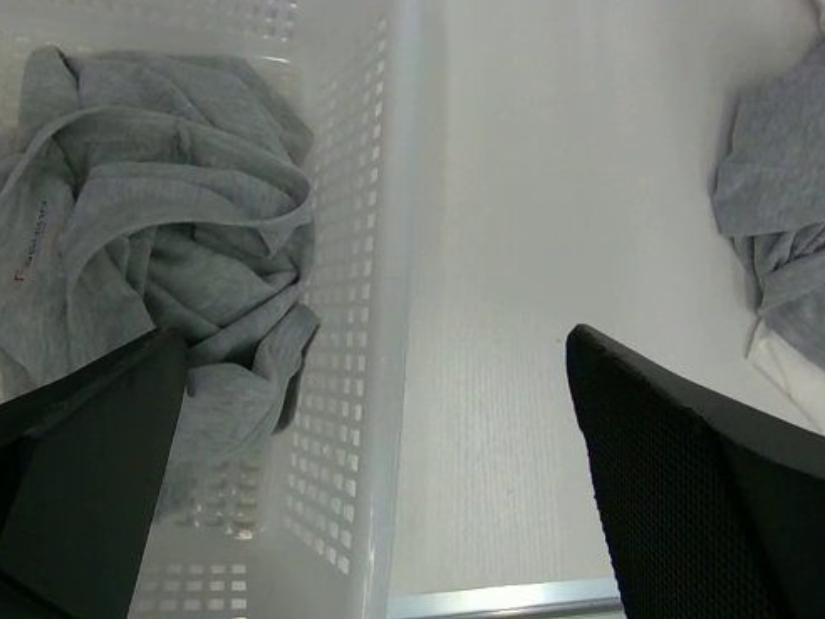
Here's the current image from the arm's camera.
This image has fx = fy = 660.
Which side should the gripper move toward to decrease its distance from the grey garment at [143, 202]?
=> left
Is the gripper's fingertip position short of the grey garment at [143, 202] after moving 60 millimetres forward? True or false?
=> true
